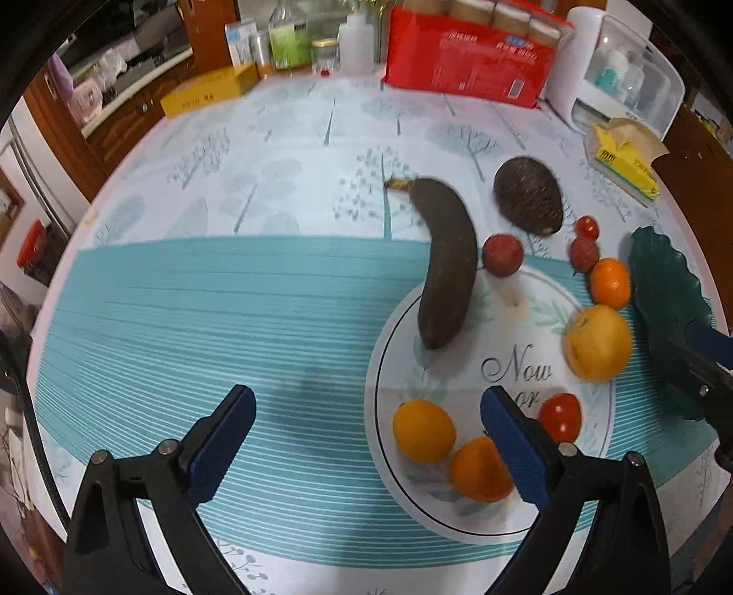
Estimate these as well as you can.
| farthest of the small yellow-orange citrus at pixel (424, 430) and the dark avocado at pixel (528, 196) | the dark avocado |
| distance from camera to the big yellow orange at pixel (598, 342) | 0.132 metres |
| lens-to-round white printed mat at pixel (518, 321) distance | 0.181 metres |
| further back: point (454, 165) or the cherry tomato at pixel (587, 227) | point (454, 165) |
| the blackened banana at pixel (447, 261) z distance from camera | 0.166 metres |
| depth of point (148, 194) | 0.247 metres |
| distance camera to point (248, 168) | 0.251 metres |
